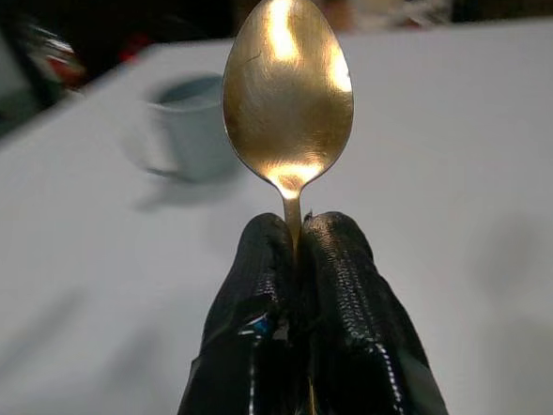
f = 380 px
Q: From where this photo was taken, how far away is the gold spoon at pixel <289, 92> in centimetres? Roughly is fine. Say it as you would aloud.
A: twelve centimetres
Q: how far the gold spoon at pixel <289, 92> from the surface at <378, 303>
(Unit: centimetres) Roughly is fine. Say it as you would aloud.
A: eight centimetres
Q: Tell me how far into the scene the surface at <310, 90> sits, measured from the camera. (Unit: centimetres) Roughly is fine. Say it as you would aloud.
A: twelve centimetres
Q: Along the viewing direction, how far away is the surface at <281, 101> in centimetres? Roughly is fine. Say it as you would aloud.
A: twelve centimetres
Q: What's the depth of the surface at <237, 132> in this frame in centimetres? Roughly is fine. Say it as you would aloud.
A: twelve centimetres
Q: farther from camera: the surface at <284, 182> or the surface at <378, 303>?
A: the surface at <284, 182>
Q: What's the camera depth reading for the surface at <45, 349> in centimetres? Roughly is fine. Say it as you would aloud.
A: twenty-three centimetres
